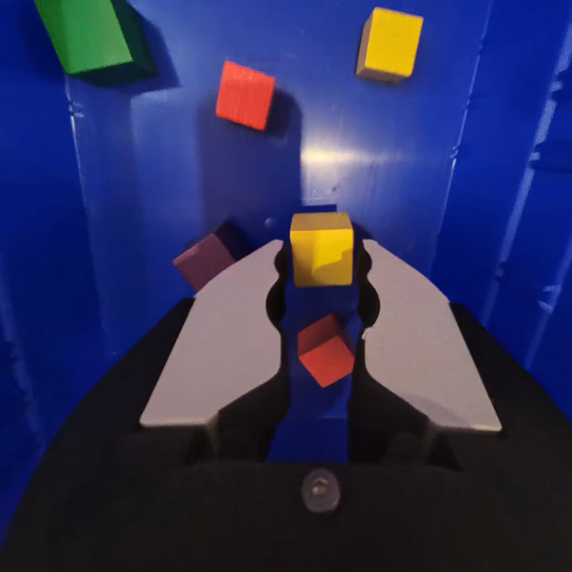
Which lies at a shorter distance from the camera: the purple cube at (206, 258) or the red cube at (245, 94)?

the red cube

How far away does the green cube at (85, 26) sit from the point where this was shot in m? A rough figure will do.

0.12 meters

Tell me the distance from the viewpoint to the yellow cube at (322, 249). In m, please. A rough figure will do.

0.13 meters

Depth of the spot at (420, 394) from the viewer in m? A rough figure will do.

0.07 meters

